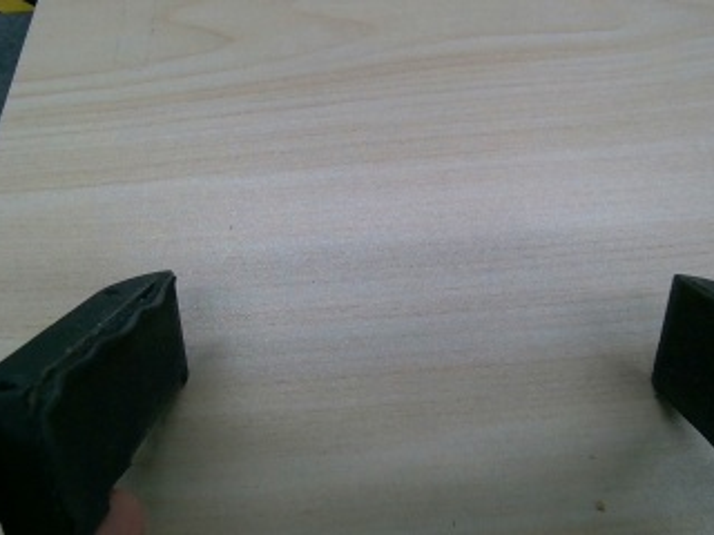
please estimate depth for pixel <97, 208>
~0.119 meters.
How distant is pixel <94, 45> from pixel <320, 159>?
~0.080 meters.
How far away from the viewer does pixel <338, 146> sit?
~0.124 meters.
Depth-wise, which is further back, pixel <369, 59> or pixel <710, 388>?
Pixel <369, 59>.
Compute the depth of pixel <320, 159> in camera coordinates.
~0.122 meters.
